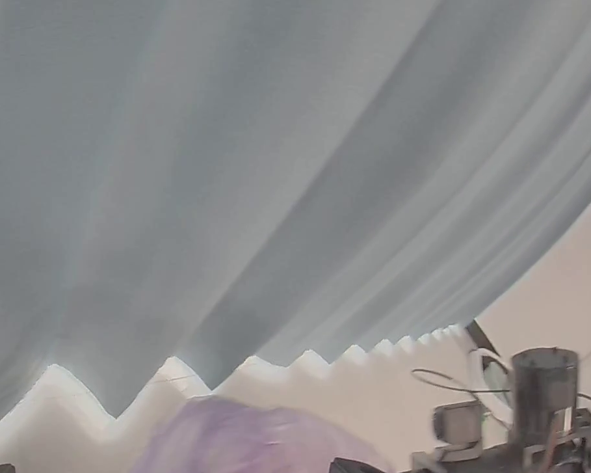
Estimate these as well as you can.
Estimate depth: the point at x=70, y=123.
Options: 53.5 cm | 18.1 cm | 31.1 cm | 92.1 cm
18.1 cm
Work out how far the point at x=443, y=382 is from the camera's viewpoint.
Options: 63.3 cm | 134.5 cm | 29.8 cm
134.5 cm
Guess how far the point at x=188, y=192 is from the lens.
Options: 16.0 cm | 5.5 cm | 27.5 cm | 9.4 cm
27.5 cm
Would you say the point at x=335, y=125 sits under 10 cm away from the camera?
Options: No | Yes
No
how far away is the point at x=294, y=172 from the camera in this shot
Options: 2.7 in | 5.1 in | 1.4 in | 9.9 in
9.9 in
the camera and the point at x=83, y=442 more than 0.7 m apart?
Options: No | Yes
No
